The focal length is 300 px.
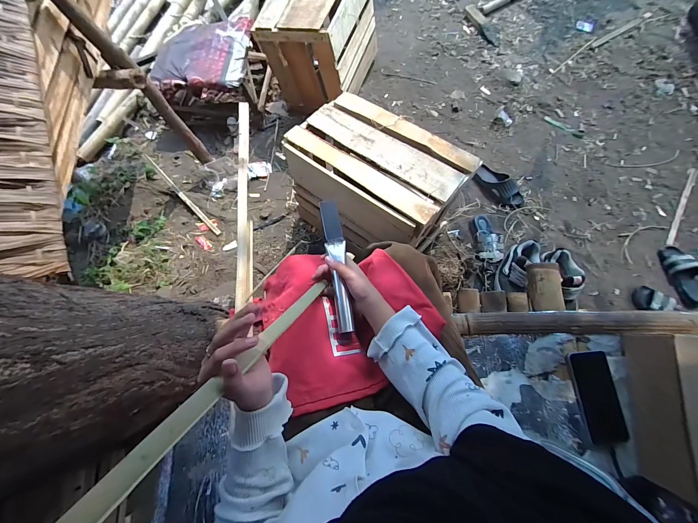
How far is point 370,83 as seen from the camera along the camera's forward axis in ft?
5.067

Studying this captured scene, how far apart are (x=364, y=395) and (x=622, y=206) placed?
149.3 cm

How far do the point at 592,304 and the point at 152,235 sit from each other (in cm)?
169.5

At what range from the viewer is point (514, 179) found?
1.321 m

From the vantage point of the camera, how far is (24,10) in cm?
68.6

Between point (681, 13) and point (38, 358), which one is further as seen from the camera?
point (681, 13)

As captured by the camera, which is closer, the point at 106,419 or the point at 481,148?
the point at 106,419

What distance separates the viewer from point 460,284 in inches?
44.44

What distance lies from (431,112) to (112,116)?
1634 millimetres

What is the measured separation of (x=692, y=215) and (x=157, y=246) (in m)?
2.215

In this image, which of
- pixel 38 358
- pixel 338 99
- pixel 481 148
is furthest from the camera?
pixel 481 148

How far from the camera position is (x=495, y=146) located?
1445 mm

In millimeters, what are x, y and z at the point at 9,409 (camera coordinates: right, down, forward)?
(-294, 128, 259)

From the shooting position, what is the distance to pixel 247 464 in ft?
1.208

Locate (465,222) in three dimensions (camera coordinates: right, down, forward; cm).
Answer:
(48.5, -16.3, 124.7)

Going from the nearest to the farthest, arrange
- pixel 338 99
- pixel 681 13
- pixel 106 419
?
pixel 106 419
pixel 338 99
pixel 681 13

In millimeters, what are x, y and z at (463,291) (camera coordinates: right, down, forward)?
(251, 66, 656)

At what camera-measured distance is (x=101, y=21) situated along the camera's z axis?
3.059ft

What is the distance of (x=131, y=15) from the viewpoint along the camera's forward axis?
5.623ft

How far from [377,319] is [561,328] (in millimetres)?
380

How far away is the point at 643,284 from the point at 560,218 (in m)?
0.386

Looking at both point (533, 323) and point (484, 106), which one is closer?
point (533, 323)

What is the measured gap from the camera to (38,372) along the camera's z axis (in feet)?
0.940
